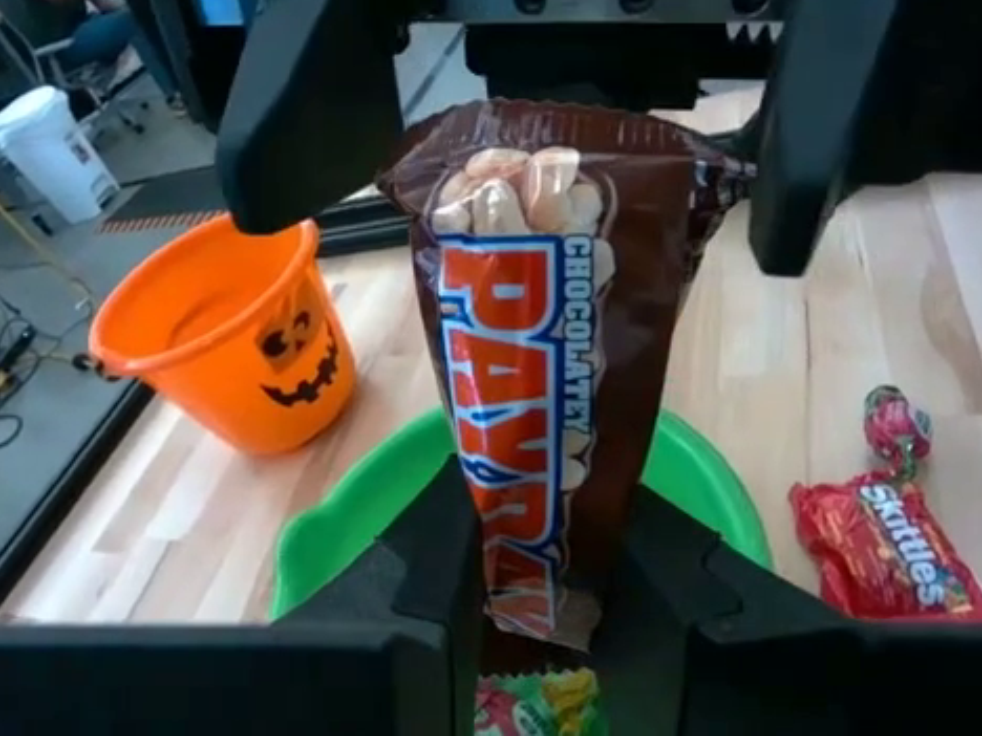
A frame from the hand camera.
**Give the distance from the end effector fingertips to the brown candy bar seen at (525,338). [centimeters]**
4.4 centimeters

